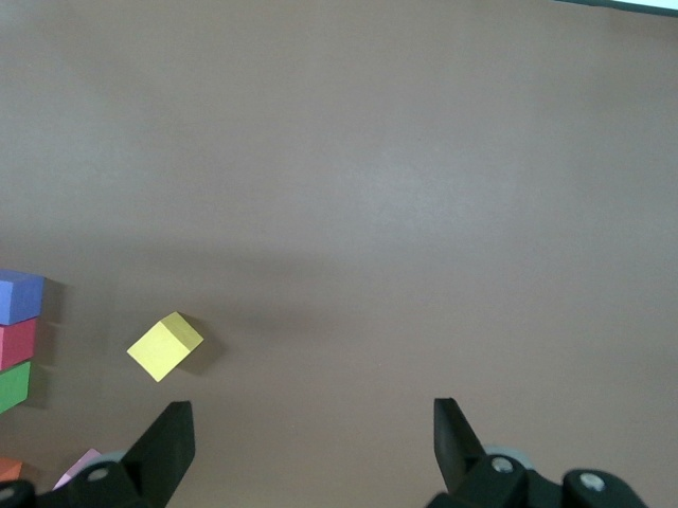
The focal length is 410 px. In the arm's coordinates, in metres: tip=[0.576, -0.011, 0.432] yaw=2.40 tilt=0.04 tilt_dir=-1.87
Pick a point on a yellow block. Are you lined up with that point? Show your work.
Yellow block: at (167, 343)
Spot straight below the gripper: (337, 273)
Error right in the picture ≈ -0.227 m
Error up in the picture ≈ -0.083 m
Picture right, in the arm's axes = (cos(yaw), sin(yaw)) = (cos(2.40), sin(2.40)) = (-0.737, 0.675)
Picture up, in the arm's axes = (-sin(yaw), cos(yaw)) = (-0.675, -0.737)
Move = error right × picture right + error up × picture up = -0.227 × (-0.737, 0.675) + (-0.083) × (-0.675, -0.737) = (0.223, -0.092) m
Target = tip + move = (0.576, -0.011) + (0.223, -0.092) = (0.799, -0.103) m
Distance to move = √(0.223² + (-0.092)²) = 0.241 m
Lined up (within 0.02 m)? 0.241 ≥ 0.02, so no
